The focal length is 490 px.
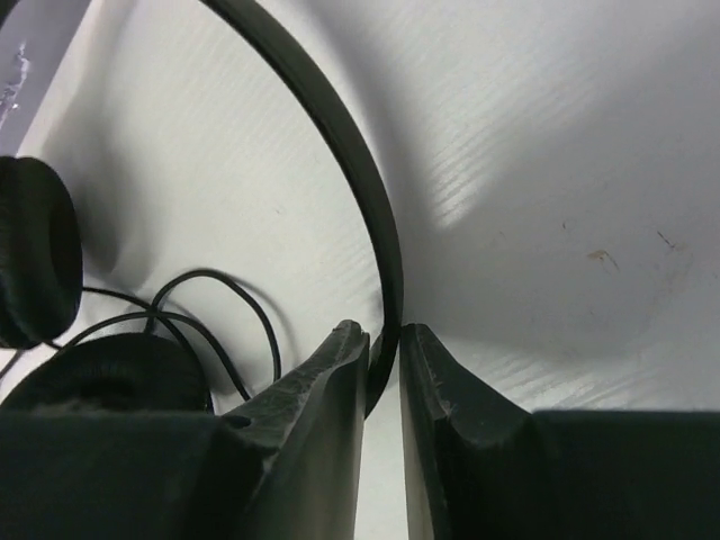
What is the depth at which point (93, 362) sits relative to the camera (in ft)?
0.586

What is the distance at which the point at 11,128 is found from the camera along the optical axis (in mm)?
198

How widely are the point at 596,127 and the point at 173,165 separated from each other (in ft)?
0.443

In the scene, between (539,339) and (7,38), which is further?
(7,38)

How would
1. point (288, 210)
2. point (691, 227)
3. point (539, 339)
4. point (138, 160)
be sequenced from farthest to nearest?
1. point (138, 160)
2. point (288, 210)
3. point (539, 339)
4. point (691, 227)

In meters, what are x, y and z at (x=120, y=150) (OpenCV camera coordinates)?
(-0.086, -0.043, 0.181)

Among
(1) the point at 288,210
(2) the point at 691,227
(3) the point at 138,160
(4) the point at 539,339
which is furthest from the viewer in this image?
(3) the point at 138,160

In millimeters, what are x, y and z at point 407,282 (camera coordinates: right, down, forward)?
(15, 4, 148)

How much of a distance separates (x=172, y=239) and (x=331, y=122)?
0.090m

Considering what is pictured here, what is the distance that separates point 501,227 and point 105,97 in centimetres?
14.4

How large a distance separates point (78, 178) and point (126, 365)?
0.076m

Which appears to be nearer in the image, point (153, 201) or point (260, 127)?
point (260, 127)

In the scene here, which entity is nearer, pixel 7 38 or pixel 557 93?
pixel 557 93

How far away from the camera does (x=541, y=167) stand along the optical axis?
0.120 metres

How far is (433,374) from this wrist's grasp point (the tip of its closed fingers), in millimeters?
54

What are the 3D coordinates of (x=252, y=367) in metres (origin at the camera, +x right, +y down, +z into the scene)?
(-0.040, 0.037, 0.188)

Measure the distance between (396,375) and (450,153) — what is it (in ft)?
0.240

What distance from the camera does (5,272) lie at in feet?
0.539

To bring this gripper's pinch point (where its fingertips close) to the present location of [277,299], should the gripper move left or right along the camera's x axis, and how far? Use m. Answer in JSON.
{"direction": "left", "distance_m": 0.035}

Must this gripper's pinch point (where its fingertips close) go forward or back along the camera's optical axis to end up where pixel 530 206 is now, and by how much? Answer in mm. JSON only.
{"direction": "back", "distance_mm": 25}

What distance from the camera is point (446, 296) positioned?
0.471 feet

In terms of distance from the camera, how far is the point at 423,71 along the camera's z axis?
12.6cm

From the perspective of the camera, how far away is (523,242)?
0.421ft

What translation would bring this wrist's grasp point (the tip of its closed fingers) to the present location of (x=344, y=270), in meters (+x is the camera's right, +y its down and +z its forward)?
(-0.012, -0.018, 0.007)

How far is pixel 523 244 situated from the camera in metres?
0.128

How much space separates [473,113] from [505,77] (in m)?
0.012

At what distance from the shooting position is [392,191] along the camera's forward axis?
0.140m
